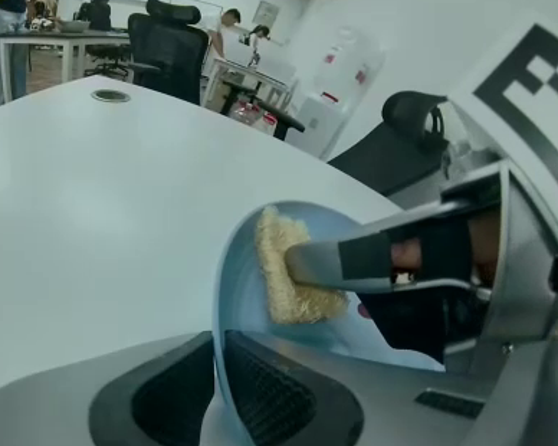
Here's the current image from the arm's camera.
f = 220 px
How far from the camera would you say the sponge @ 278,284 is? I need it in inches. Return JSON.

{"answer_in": 5.5}

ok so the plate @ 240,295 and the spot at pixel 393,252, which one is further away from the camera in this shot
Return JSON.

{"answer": "plate @ 240,295"}

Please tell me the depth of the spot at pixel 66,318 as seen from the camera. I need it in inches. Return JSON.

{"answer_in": 2.8}

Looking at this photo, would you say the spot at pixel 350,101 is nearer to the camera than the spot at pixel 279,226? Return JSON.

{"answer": false}

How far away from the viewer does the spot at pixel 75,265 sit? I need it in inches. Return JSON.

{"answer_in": 3.5}

